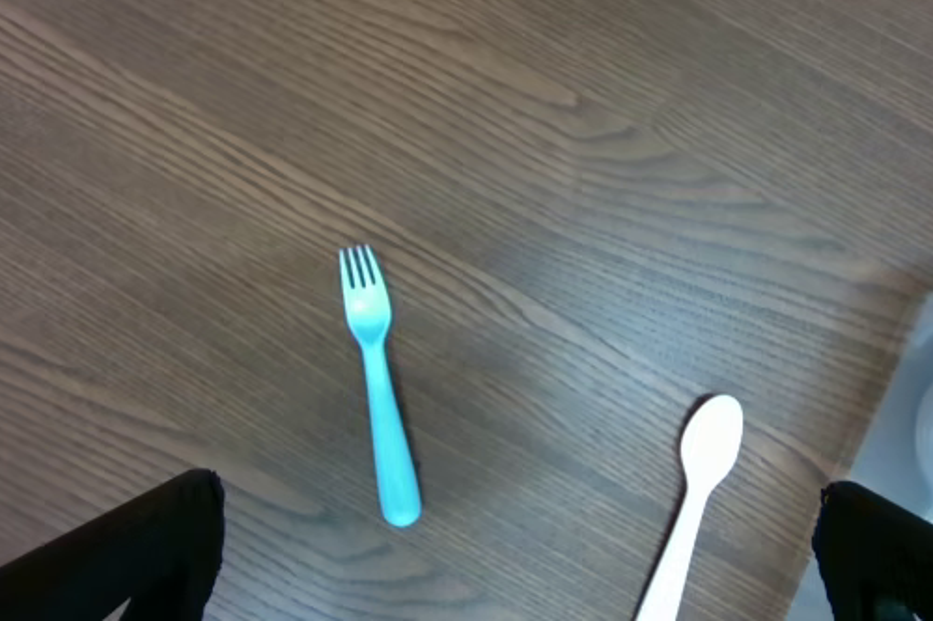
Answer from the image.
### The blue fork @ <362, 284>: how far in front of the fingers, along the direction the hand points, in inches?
Around 9.4 in forward.

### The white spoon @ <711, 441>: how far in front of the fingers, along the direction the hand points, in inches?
Around 8.0 in forward.

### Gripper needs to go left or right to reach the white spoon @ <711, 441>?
From what I can see, right.

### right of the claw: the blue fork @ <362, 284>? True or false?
False.

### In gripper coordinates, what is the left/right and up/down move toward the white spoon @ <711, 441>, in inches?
The gripper should go 4.2 in right and 6.3 in down.

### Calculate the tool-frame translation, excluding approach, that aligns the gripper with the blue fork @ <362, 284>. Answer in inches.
In the gripper's own frame, pointing the fingers straight at the blue fork @ <362, 284> calls for a shift of 3.6 in left and 3.1 in down.

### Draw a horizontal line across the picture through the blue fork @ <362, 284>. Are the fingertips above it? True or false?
False.

